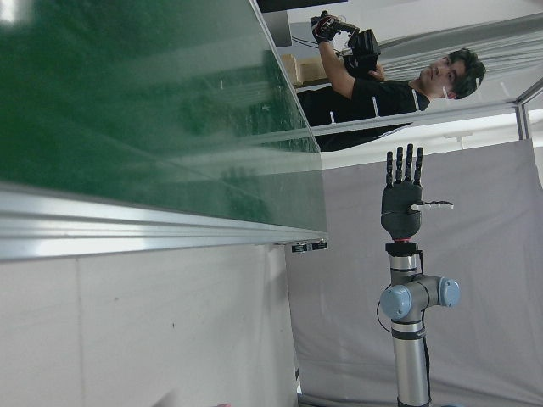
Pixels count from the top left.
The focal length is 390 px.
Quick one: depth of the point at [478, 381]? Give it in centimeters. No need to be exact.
Looks like 137 centimeters.
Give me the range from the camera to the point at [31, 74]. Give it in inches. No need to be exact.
I'd estimate 4 inches.
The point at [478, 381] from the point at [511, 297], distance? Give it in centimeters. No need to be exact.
Somewhere around 32 centimeters.
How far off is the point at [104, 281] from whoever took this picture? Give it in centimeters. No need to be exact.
About 45 centimeters from the camera.
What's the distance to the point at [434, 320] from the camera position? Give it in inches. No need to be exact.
Its depth is about 56 inches.
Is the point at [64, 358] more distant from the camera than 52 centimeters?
Nope
